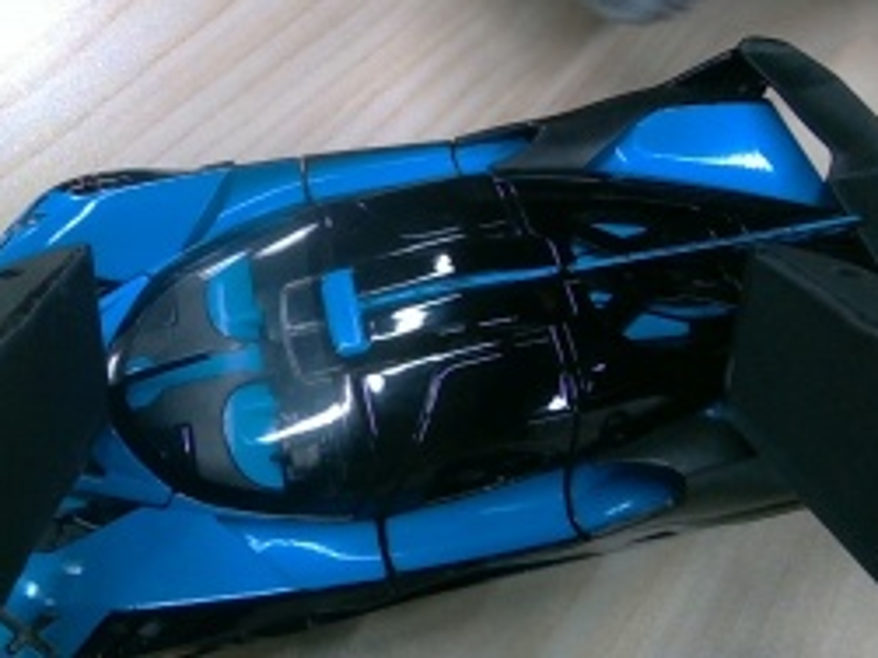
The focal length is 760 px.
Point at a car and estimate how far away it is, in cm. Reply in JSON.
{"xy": [418, 323], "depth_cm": 9.4}
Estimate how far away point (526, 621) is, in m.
0.108
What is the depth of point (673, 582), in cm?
11.1
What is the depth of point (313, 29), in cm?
16.5
